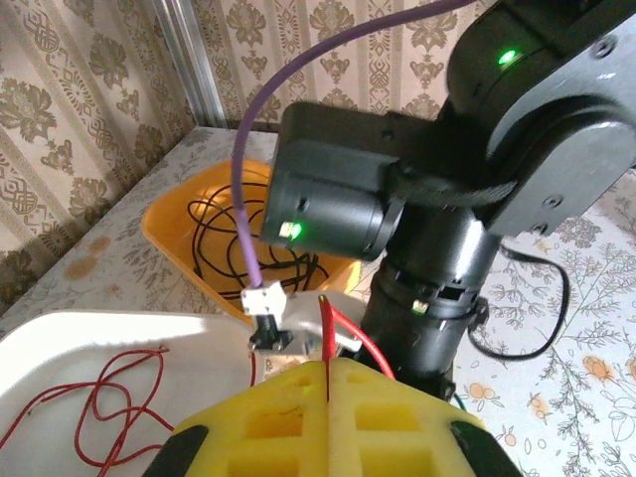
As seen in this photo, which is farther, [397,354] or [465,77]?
[397,354]

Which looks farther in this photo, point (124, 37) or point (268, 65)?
point (268, 65)

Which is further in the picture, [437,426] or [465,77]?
[465,77]

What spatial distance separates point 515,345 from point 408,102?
0.405 meters

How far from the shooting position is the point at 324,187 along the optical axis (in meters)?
0.168

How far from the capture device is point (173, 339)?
1.168 ft

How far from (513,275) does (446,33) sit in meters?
0.338

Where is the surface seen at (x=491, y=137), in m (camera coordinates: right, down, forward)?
(0.062, -0.037, 0.140)

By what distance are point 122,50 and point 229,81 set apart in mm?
183

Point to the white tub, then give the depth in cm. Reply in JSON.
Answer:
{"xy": [60, 348], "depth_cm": 37.2}

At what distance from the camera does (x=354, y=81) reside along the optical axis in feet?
2.009

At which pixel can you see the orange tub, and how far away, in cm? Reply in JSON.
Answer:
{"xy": [190, 213], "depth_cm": 46.6}

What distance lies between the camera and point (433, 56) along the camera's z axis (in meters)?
0.547

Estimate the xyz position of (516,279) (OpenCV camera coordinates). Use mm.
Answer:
(204, 43, 403)

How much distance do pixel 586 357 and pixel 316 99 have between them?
1.728ft

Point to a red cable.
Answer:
[325,333]

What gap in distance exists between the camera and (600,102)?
0.124m

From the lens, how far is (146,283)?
0.451 metres

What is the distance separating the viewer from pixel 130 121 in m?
0.589

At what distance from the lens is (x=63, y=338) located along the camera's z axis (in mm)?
366
